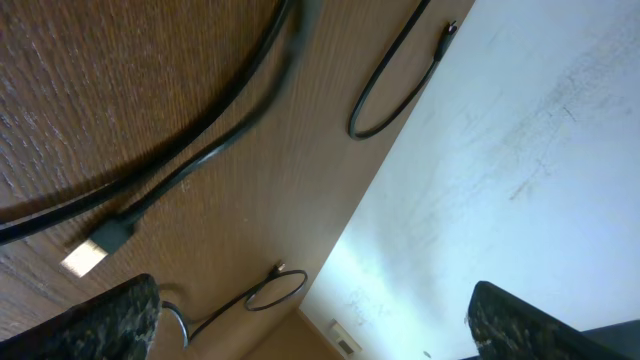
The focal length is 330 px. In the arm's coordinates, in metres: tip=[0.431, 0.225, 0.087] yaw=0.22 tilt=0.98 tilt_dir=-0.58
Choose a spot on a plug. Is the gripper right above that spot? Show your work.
Plug: at (112, 234)
Spot straight below the gripper: (133, 104)
Error right in the picture ≈ -0.047 m
Error up in the picture ≈ -0.062 m
Picture right, in the arm's axes = (cos(yaw), sin(yaw)) = (cos(0.22), sin(0.22)) = (0.976, 0.218)
Picture up, in the arm's axes = (-sin(yaw), cos(yaw)) = (-0.218, 0.976)
Move = error right × picture right + error up × picture up = -0.047 × (0.976, 0.218) + (-0.062) × (-0.218, 0.976) = (-0.032, -0.071) m
New position = tip + move = (0.431, 0.225) + (-0.032, -0.071) = (0.399, 0.154) m
Length of the move = √((-0.032)² + (-0.071)²) = 0.078 m
Lined up (within 0.02 m)? 0.078 ≥ 0.02, so no
